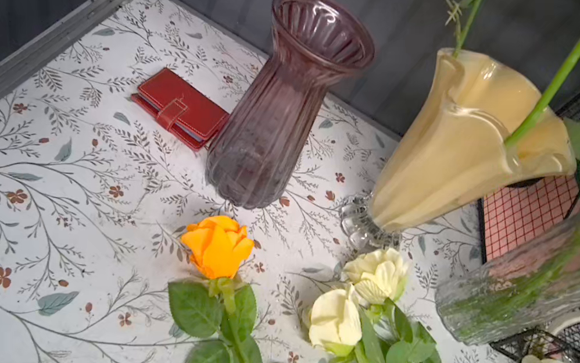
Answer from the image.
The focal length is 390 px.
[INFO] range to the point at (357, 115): 67.4 cm
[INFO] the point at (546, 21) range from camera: 54.7 cm
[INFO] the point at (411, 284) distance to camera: 51.7 cm
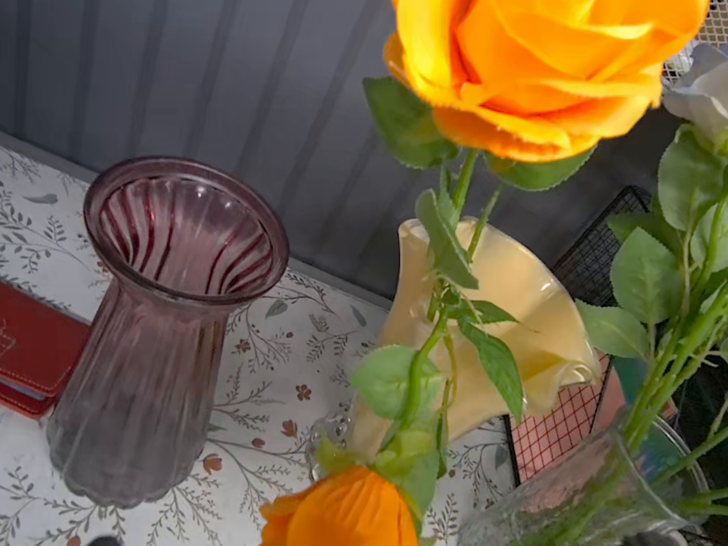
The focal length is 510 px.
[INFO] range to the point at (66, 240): 47.0 cm
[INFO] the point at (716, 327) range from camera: 31.4 cm
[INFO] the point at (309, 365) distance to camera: 50.6 cm
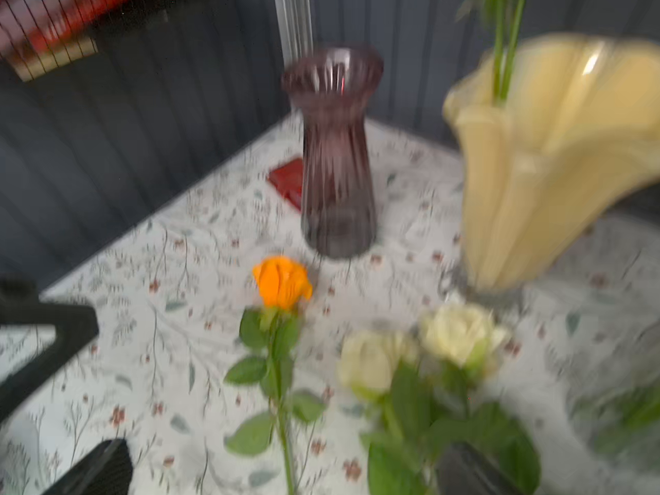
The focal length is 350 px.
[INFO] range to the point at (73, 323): 12.0 cm
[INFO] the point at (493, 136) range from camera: 24.5 cm
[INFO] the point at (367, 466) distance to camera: 31.3 cm
